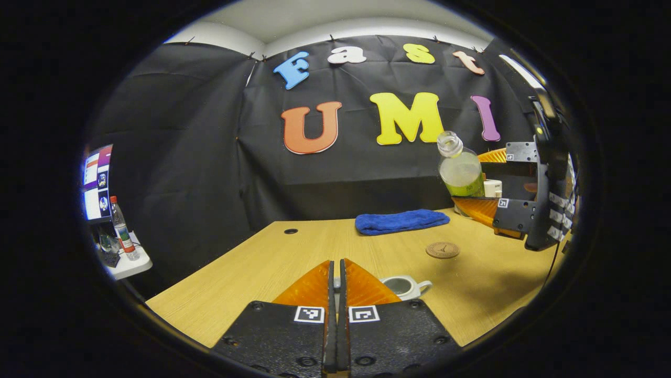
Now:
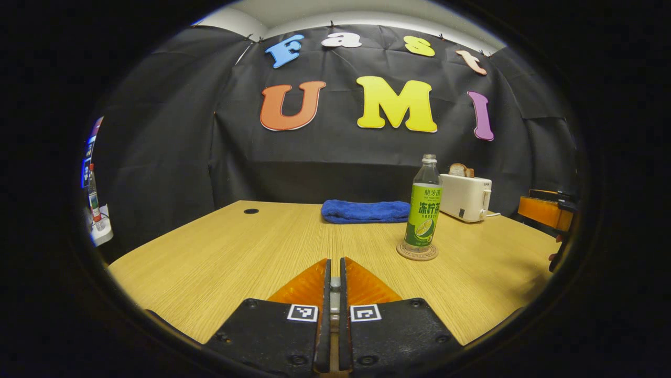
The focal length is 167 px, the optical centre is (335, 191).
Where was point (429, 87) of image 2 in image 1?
[436, 97]
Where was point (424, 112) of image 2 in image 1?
[435, 123]
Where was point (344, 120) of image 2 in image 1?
[364, 139]
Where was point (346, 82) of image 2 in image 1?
[360, 100]
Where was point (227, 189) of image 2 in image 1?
[261, 213]
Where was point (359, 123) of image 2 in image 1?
[379, 140]
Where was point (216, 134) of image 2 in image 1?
[241, 159]
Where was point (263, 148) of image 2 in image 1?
[292, 171]
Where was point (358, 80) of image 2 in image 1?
[371, 98]
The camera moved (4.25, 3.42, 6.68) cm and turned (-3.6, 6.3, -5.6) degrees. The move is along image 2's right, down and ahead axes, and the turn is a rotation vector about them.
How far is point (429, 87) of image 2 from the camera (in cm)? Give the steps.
In image 1: (436, 97)
Lens distortion: too large to triangulate
Estimated depth ≈ 51.7 cm
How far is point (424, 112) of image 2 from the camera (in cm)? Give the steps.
In image 1: (435, 123)
Lens distortion: too large to triangulate
Estimated depth ≈ 54.6 cm
